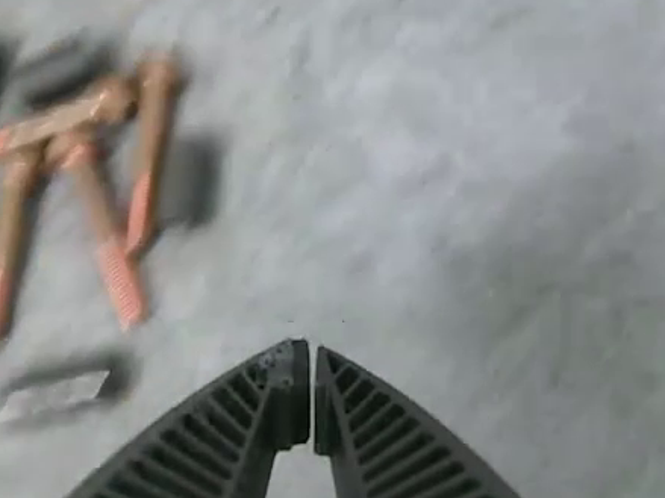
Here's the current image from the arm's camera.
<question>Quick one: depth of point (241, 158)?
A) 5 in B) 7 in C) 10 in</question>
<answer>C</answer>
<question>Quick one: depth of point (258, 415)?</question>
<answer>4 in.</answer>
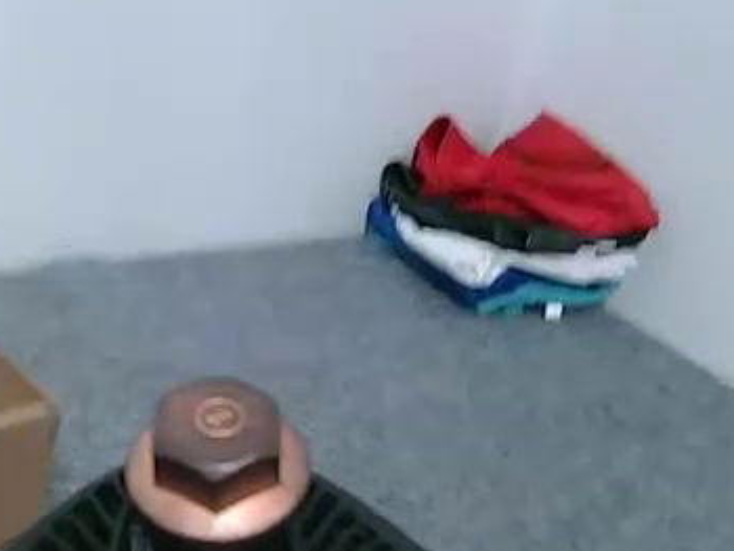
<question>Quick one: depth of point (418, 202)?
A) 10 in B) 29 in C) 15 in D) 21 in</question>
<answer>B</answer>
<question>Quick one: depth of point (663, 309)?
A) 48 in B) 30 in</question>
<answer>B</answer>
